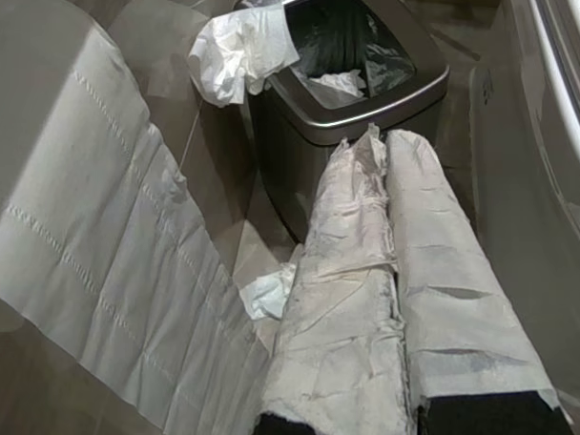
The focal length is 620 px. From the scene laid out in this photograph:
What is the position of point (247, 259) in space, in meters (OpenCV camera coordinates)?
(-0.057, 0.059, 0.867)

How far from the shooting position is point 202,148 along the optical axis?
2.199 feet

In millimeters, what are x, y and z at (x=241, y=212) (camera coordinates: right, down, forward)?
(-66, -8, 878)

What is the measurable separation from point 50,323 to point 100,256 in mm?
36

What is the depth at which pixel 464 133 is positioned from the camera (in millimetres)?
955

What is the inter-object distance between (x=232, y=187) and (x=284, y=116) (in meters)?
0.20

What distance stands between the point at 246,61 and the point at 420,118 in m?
0.19

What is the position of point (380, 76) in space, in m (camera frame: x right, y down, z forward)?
(0.109, -0.168, 0.730)

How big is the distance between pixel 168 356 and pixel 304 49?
1.802 ft

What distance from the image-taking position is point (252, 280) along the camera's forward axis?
84.6 cm

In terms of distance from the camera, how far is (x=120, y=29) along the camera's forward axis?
440 millimetres

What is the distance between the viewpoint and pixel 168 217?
294 mm

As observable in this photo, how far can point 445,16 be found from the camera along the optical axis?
1.11 meters

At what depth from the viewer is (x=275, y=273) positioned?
842mm

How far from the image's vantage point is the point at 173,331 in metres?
0.30

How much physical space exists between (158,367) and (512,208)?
46.7 centimetres

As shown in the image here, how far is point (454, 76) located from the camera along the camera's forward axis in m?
1.02

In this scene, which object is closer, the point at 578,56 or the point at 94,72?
the point at 94,72

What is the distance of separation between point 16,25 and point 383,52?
0.54 m
